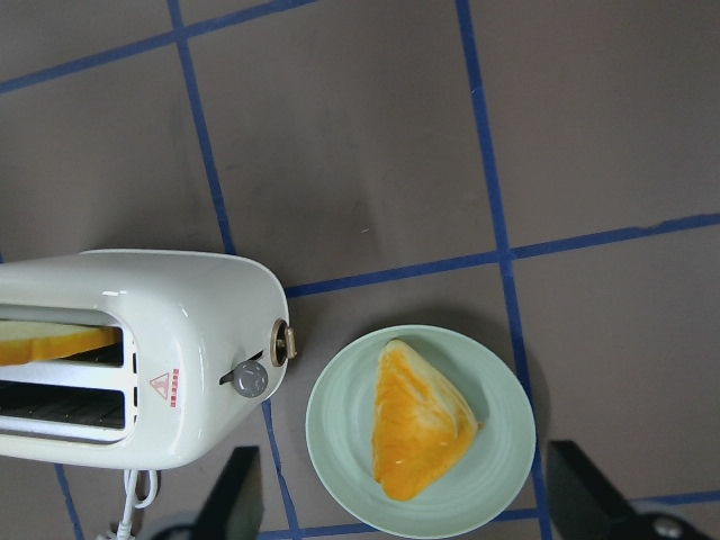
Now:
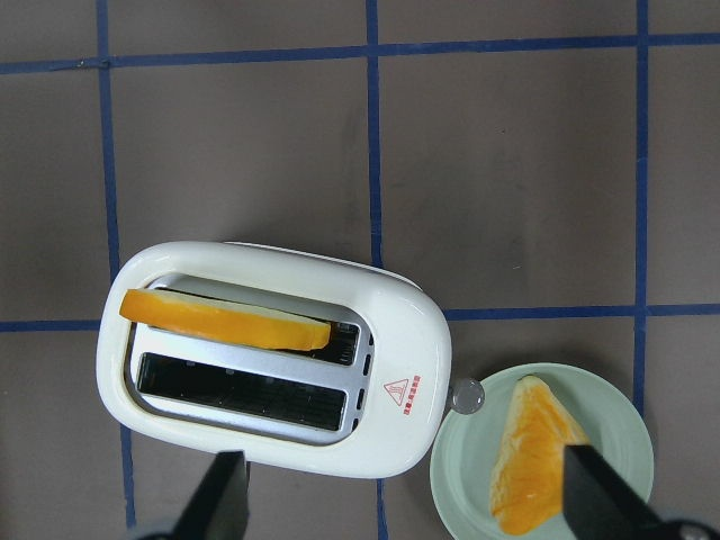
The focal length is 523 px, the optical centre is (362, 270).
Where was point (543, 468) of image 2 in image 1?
[405, 433]
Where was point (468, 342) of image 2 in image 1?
[332, 313]
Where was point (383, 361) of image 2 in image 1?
[144, 358]
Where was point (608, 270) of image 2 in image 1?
[460, 218]
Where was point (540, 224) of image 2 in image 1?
[380, 181]
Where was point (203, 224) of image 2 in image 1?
[68, 237]
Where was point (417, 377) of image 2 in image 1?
[176, 370]
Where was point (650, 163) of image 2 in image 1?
[486, 93]
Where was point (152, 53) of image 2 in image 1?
out of view
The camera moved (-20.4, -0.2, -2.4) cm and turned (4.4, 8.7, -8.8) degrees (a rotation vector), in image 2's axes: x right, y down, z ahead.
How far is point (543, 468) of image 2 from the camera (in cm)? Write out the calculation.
Same point in image 1: (405, 433)
Lens distortion: small
With the camera's turn undone = (405, 433) rotated by (-4.4, -8.7, 8.8) degrees = (296, 477)
Parallax in x = 296 − 543 = -247 px
Pixels from centre = 296 − 362 = -66 px
Depth = (focal length × move right − pixels from centre × move ahead) / parallax = (523 × (-20.4) − (-66) × (-2.4)) / (-247) = (-10669.2 − 158.4) / (-247) = -10827.6 / (-247) = 43.8 cm
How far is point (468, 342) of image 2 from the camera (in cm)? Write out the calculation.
Same point in image 1: (332, 313)
Lens distortion: small
With the camera's turn undone = (332, 313) rotated by (-4.4, -8.7, 8.8) degrees = (241, 344)
Parallax in x = 241 − 468 = -227 px
Pixels from centre = 241 − 362 = -121 px
Depth = (focal length × move right − pixels from centre × move ahead) / parallax = (523 × (-20.4) − (-121) × (-2.4)) / (-227) = (-10669.2 − 290.4) / (-227) = -10959.6 / (-227) = 48.3 cm
